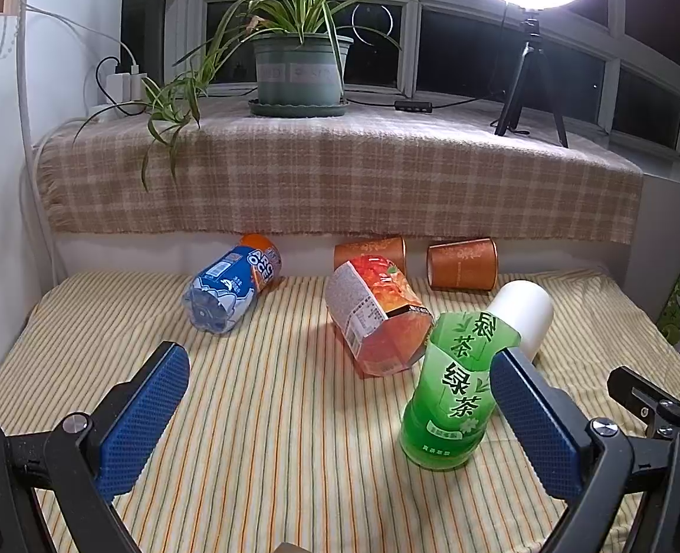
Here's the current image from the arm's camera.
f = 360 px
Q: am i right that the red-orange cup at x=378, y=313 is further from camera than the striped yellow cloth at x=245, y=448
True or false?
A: true
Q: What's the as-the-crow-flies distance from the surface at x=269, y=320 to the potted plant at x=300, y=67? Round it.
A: ~13 in
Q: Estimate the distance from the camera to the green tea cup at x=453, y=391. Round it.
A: 8 in.
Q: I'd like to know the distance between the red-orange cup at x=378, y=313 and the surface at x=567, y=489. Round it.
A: Close to 10 in.
